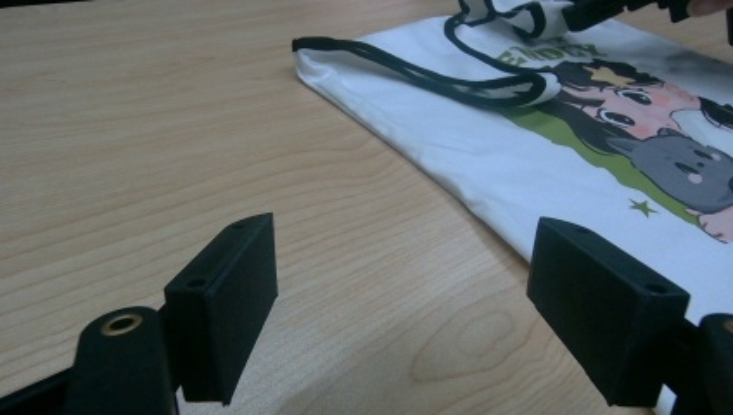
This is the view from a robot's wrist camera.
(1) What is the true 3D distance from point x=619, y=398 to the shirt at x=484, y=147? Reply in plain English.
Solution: Straight line: 16.1 cm.
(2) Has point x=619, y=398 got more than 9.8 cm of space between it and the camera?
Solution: No.
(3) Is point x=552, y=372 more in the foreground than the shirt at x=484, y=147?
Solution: Yes.
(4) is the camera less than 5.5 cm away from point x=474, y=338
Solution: No.
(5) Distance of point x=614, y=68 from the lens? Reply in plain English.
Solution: That's 30.8 cm.
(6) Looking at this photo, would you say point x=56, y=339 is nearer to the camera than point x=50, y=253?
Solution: Yes.
